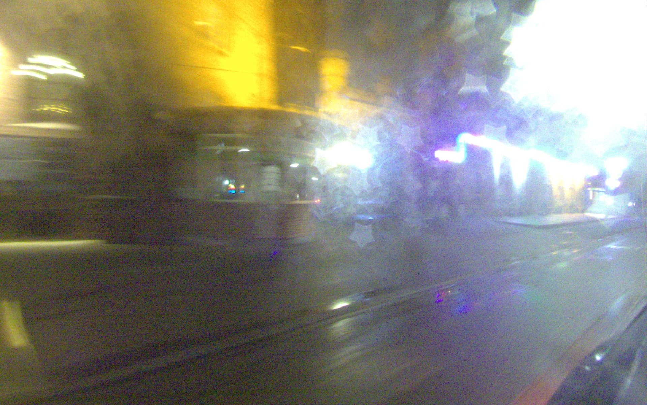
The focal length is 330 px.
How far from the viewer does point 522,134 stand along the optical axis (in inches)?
1024

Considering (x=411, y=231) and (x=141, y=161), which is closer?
(x=141, y=161)

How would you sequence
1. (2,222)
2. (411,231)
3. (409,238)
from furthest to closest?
(411,231) → (409,238) → (2,222)

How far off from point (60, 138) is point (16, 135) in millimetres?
913

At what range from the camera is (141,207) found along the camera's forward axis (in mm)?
8382

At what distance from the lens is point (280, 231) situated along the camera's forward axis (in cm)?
879

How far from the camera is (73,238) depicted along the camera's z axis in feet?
27.6

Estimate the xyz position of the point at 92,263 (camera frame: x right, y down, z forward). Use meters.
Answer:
(-4.55, 1.25, 6.71)

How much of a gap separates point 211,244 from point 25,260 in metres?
3.67

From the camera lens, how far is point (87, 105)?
849 centimetres

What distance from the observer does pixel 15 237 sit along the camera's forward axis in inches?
318

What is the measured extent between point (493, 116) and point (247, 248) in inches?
791

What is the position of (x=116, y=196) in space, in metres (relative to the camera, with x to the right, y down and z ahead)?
(-4.98, -0.04, 8.22)

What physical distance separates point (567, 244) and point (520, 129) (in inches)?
678

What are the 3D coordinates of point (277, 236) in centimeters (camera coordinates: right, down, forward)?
(-111, 95, 877)

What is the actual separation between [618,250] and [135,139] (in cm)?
1427

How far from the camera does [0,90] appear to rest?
798 centimetres

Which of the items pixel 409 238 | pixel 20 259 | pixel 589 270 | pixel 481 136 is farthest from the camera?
pixel 481 136

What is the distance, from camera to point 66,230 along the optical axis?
8.36 metres

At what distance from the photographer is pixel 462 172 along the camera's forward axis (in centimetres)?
2056

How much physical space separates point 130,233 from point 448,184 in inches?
720

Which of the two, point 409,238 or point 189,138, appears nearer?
point 189,138

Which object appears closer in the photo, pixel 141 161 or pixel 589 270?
pixel 589 270
